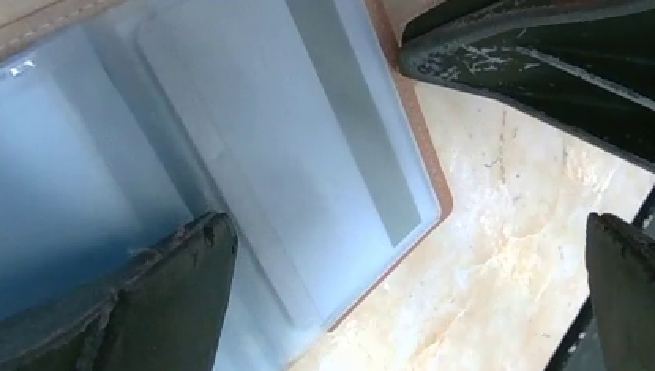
[request] closer one? the point at (586, 185) / the point at (283, 171)
Answer in a sentence.
[reply] The point at (283, 171) is nearer.
[request] How far does the camera sit from the point at (507, 337)? (in millimetres) Roughly is fine. Tell me briefly.
[reply] Close to 248 mm.
[request] Tell me which of the point at (7, 169) and the point at (341, 144) sits nearer to the lens. Tell me briefly.
[reply] Going with the point at (7, 169).
[request] Estimate the distance from the camera to the point at (434, 33). (in millimetres) Roughly is fine. Tell me briefly.
[reply] 170 mm.
[request] Find the depth of the point at (636, 150). (in millimetres) Roughly is fine. Tell me briefly.
[reply] 167 mm or so.
